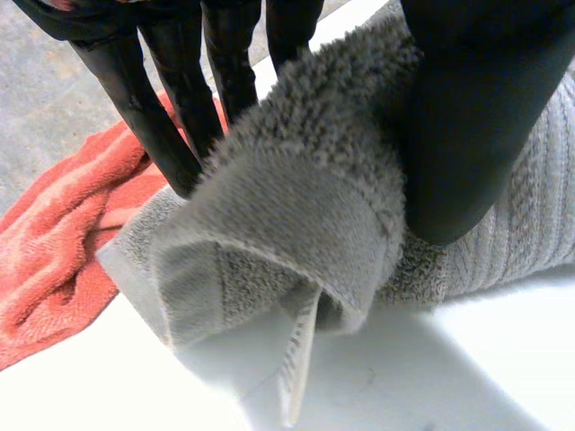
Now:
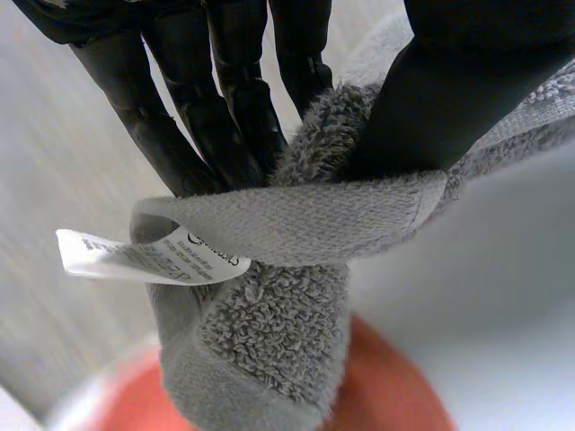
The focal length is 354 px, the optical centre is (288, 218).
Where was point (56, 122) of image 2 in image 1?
out of view
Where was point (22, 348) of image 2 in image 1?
out of view
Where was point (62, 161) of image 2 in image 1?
out of view
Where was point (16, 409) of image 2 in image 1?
out of view
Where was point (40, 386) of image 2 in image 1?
out of view
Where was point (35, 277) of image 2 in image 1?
out of view
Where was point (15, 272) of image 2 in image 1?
out of view
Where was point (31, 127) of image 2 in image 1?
out of view
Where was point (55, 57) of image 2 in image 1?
out of view
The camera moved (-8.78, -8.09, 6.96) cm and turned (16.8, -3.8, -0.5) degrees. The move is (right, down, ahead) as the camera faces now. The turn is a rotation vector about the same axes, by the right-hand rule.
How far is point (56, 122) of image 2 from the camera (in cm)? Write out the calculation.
In image 1: out of view, so can't triangulate
Depth by eye: about 44.7 cm
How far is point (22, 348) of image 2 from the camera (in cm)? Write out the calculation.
In image 1: out of view, so can't triangulate
Depth by eye: about 46.6 cm
